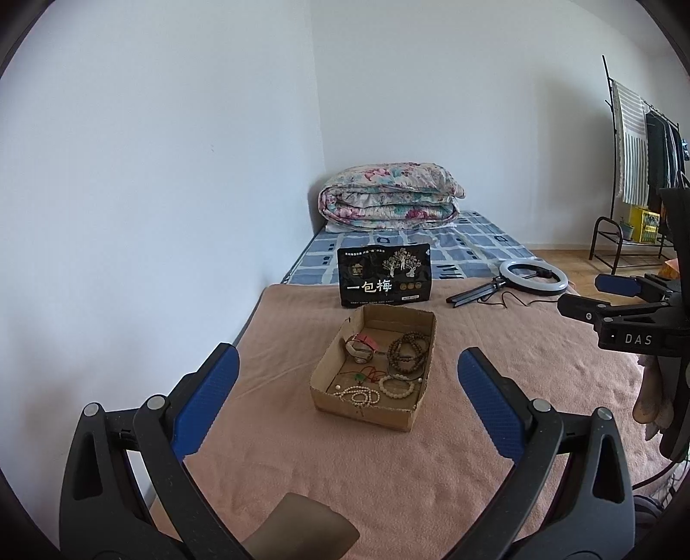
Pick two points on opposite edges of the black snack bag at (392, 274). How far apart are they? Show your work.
True size: about 23.1 cm
Endpoints: (339, 277), (430, 272)
Size in pixels = sqrt((430 - 339)^2 + (277 - 272)^2) = 91 px
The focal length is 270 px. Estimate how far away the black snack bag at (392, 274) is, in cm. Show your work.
Depth = focal length * true size / size in pixels = 270 * 23.1 / 91 = 68.5 cm
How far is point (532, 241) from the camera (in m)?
1.712
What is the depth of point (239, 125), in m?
0.589
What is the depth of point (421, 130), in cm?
151.4
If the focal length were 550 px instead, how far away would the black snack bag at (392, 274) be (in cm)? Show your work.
Depth = focal length * true size / size in pixels = 550 * 23.1 / 91 = 139.6 cm
